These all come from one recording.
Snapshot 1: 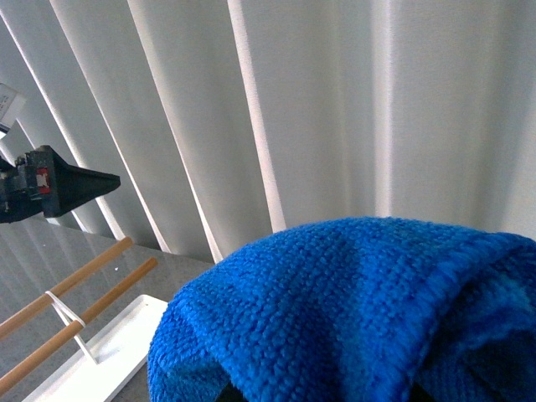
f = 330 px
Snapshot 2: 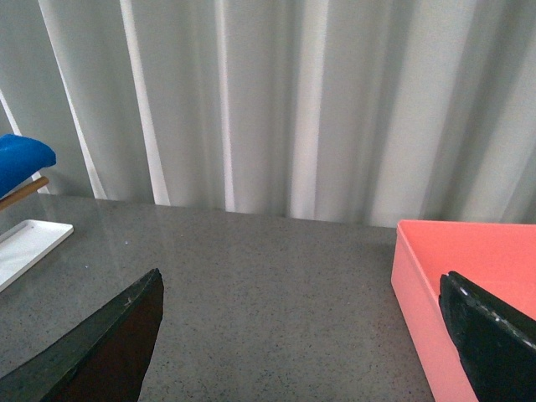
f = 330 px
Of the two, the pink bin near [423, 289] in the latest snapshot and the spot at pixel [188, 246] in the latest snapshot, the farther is the spot at pixel [188, 246] in the latest snapshot.
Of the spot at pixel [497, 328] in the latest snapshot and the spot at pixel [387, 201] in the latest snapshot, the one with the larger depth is the spot at pixel [387, 201] in the latest snapshot.
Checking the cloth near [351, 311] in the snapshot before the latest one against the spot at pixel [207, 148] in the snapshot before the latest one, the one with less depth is the cloth near [351, 311] in the snapshot before the latest one.
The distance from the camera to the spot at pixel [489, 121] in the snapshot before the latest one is 12.9 in.
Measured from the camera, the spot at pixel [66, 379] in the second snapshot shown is 2.4 in away.
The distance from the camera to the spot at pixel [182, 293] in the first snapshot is 3.4 in.
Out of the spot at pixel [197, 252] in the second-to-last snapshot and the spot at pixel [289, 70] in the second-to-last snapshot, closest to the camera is the spot at pixel [289, 70] in the second-to-last snapshot.
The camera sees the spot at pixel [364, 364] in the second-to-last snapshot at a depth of 2.4 in.
